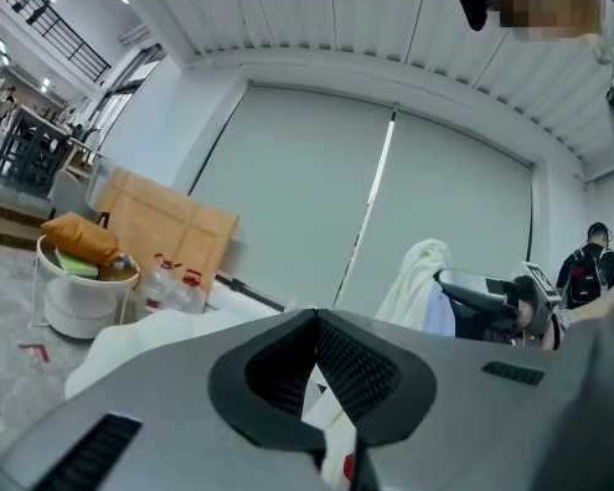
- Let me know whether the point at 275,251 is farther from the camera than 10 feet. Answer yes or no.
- no
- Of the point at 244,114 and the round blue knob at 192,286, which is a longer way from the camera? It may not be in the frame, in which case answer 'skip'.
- skip
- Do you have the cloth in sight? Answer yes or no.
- yes
